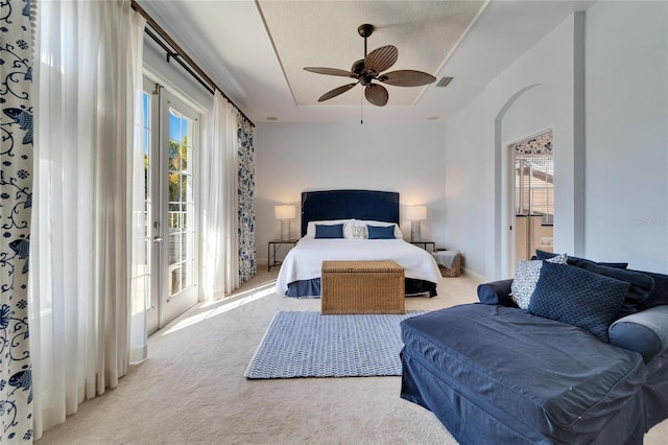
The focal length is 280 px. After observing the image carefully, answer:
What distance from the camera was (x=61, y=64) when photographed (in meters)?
1.46

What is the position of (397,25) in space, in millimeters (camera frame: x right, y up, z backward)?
(576, 1796, -2545)

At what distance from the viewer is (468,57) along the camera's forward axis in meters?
3.10

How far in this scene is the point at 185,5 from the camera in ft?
7.44

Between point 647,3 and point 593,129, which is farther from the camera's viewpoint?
point 593,129

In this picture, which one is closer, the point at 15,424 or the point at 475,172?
the point at 15,424

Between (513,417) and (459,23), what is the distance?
292cm

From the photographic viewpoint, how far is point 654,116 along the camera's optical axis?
6.28ft

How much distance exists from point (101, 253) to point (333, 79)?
3.16m

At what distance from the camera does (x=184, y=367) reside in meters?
2.06

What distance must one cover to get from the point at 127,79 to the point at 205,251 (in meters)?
2.05

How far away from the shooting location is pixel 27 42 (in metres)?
1.20

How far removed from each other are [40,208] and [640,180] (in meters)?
3.73

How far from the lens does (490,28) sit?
258 centimetres

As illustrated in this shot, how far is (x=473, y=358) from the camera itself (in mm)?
1289

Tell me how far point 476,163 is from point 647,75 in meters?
2.48

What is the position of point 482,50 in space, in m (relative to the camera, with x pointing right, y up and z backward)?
(1.58, 1.82, -2.96)

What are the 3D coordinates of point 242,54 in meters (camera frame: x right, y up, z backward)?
(-0.99, 1.82, -3.03)

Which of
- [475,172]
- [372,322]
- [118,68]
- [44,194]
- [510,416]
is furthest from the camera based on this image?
[475,172]

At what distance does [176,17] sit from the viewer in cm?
240

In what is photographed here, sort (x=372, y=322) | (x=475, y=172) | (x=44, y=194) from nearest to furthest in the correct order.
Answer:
(x=44, y=194) → (x=372, y=322) → (x=475, y=172)

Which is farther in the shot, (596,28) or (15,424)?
(596,28)

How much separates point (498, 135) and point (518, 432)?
3574mm
